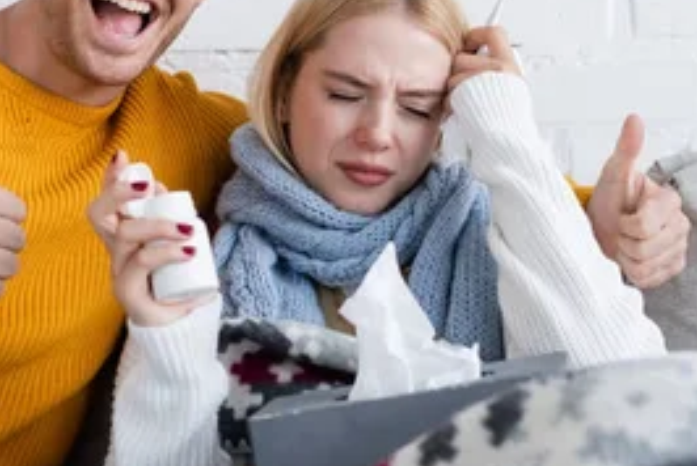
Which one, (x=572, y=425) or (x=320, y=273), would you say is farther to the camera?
(x=320, y=273)

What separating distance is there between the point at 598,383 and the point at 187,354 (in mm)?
420

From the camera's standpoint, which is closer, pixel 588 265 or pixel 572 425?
pixel 572 425

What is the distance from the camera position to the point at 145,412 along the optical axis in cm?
137

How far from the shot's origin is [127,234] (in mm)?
1301

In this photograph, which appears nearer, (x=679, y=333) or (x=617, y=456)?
(x=617, y=456)

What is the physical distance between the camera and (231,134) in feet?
5.70

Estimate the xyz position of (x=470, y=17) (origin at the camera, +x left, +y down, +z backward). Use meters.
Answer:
(-0.15, -0.26, -1.96)

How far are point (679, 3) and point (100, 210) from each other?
3.07ft

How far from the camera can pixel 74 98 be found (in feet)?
5.33

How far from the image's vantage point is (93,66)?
157cm

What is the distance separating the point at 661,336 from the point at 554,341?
0.48 ft

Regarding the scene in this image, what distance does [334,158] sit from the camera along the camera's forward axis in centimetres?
162

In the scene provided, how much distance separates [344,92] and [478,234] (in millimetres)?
197

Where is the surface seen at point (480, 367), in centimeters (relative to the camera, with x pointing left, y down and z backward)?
(-10, 11, -129)

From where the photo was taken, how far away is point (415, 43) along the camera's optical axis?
5.34 feet

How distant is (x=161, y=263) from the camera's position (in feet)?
4.27

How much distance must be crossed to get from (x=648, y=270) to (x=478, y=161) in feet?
0.65

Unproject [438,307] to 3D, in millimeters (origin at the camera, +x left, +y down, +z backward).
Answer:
(-90, 74, -1624)

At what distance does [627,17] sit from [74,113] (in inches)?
28.8

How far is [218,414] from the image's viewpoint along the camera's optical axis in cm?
146
